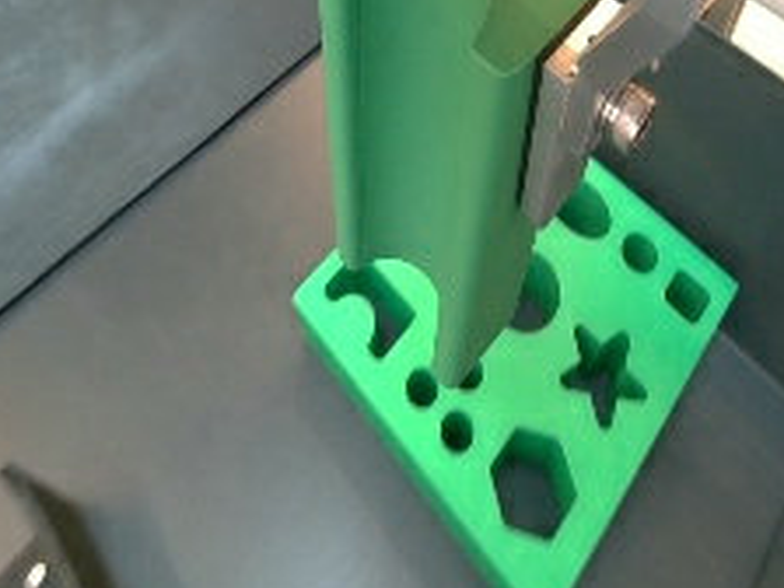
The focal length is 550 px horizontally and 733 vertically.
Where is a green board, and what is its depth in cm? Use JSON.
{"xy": [530, 463], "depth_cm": 39.2}
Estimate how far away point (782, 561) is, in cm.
35.3
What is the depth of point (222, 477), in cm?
39.3
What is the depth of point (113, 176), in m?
0.488
